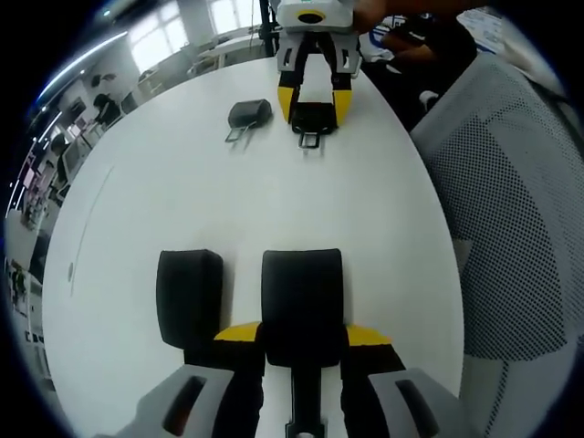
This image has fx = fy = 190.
So how far away from us is the surface at (x=322, y=212) in this picture? No need to be exact.
16 cm.
Given the surface at (x=444, y=285) and the surface at (x=438, y=143), return the one closer to the camera.
The surface at (x=444, y=285).
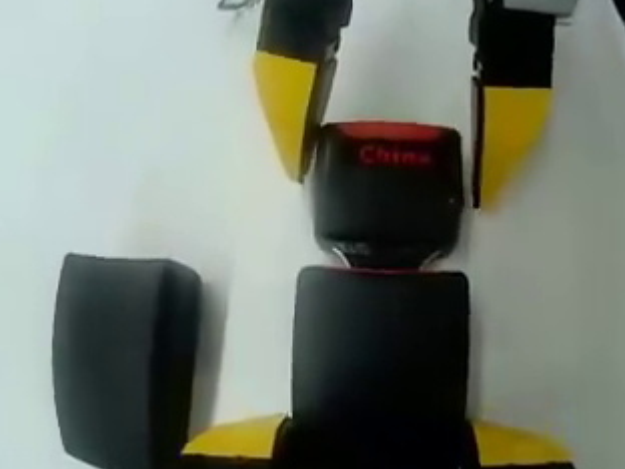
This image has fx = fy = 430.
So how far away from us is the surface at (x=365, y=193) in this picture? No need to be exact.
13 cm.
Given the surface at (x=495, y=287) and the surface at (x=151, y=23), return the one closer to the camera.
The surface at (x=495, y=287).
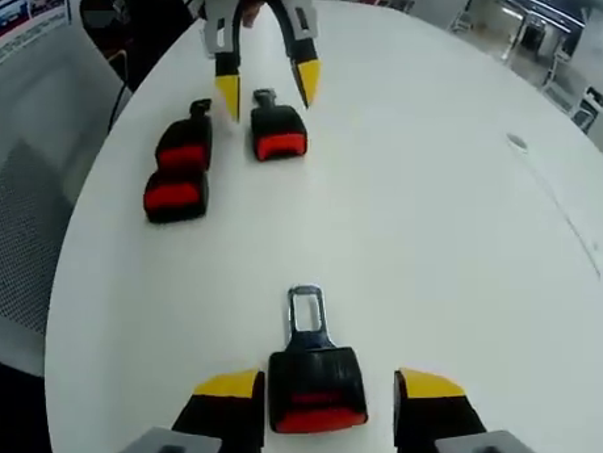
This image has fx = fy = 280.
So how far away from us is the surface at (x=111, y=318) in this picture? No need to be exact.
16 cm.
Given the surface at (x=93, y=309) and the surface at (x=178, y=109), return the one closer to the camera.
The surface at (x=93, y=309).
